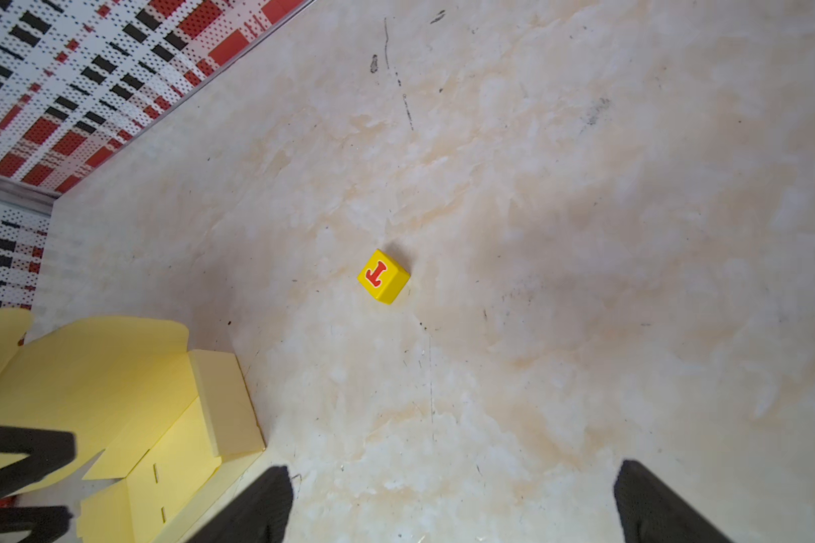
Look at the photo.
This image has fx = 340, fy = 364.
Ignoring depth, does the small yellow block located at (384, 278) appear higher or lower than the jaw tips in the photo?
The small yellow block located at (384, 278) is higher in the photo.
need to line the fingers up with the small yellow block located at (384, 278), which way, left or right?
Going by the photo, left.
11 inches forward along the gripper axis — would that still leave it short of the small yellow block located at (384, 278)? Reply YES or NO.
NO
